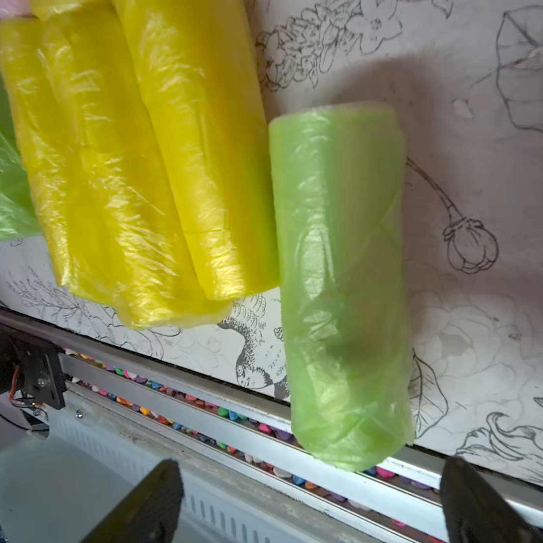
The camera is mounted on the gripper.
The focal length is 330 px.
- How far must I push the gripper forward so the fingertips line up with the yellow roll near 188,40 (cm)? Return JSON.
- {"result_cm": 9.4}
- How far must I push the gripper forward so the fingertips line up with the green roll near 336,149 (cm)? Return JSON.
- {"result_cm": 5.6}
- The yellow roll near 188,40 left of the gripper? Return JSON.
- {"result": true}
